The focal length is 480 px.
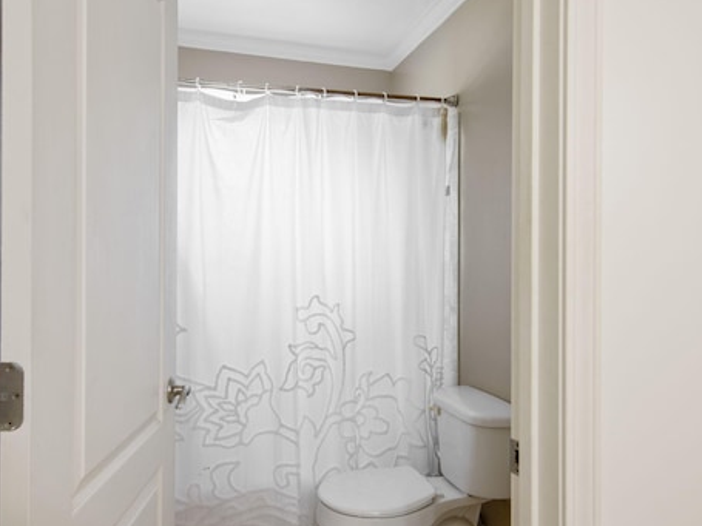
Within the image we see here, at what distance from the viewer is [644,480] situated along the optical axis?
0.82 meters

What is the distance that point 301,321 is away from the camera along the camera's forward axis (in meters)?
2.20

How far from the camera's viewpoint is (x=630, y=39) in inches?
32.0

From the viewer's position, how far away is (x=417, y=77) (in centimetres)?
283

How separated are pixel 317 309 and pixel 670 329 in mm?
1558

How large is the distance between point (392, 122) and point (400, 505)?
5.39ft

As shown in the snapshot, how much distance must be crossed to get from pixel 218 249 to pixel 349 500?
1.16 m

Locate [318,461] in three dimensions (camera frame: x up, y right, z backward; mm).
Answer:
(-906, -146, -2191)

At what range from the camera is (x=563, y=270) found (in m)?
0.75

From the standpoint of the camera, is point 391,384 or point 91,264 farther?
point 391,384

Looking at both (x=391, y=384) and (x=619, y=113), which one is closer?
(x=619, y=113)

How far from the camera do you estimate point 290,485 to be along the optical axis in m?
2.15

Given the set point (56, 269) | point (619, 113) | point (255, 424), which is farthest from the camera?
point (255, 424)

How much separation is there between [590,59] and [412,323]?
1655 millimetres

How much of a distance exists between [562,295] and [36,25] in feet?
2.70

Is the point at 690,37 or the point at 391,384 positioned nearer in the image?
the point at 690,37

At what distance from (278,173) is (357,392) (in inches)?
42.1

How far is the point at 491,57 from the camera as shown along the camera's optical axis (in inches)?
81.4

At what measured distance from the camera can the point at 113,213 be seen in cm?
88

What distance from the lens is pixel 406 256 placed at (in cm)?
230

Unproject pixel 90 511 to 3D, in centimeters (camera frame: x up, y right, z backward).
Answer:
(-40, -42, -77)

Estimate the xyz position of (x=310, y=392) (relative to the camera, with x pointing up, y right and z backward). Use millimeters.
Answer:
(-589, -181, -2193)

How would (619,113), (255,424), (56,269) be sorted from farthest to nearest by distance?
(255,424)
(619,113)
(56,269)
